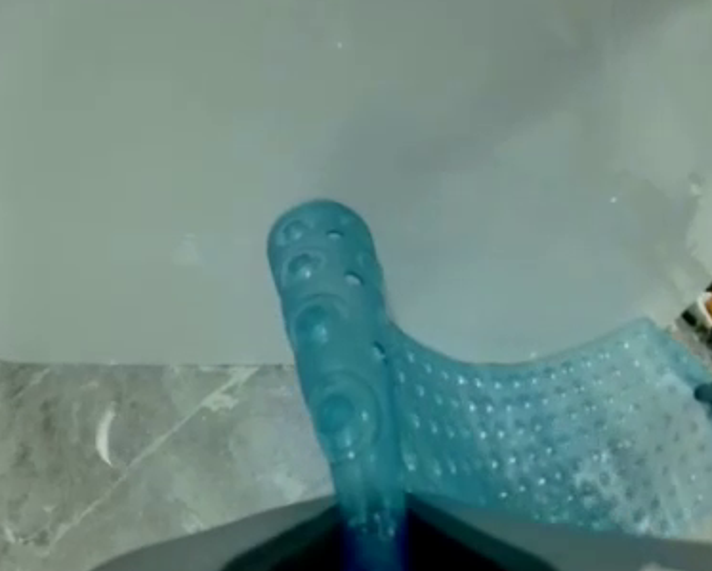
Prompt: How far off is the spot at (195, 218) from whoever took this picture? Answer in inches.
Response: 7.5 inches

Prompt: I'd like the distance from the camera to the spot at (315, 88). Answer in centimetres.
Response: 16.5 centimetres

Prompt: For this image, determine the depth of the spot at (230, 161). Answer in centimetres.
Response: 18.0 centimetres

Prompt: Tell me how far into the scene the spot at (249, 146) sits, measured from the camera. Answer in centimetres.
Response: 17.7 centimetres

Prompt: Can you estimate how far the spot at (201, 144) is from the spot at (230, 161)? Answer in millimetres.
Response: 21 millimetres

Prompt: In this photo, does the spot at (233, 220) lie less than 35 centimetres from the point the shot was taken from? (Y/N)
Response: Y

